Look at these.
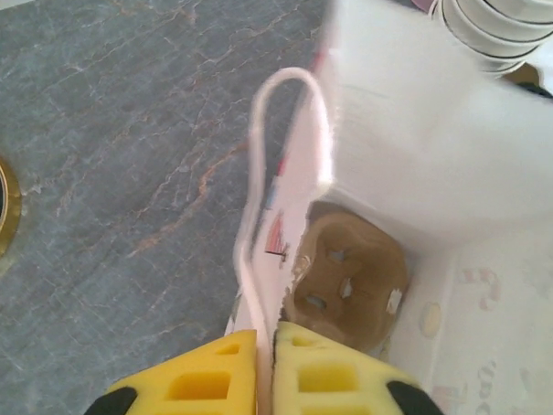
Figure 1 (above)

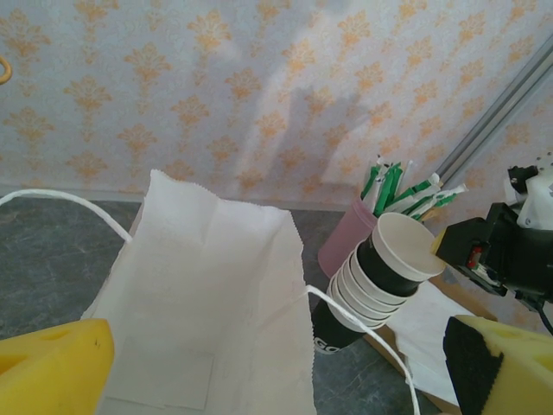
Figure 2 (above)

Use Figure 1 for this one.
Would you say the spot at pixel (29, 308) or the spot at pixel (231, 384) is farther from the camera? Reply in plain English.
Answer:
The spot at pixel (29, 308), I'd say.
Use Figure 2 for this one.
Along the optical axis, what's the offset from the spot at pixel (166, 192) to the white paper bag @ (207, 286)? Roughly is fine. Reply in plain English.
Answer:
Around 81 millimetres deeper.
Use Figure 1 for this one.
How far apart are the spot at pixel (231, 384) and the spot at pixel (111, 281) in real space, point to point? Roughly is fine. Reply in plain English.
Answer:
308 millimetres or so.
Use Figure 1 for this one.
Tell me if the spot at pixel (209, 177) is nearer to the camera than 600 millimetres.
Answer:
yes
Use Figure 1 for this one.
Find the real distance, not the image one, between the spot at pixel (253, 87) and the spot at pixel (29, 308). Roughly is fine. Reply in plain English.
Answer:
It's about 308 millimetres.
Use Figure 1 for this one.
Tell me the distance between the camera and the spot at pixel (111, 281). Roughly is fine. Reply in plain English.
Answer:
332 millimetres, roughly.
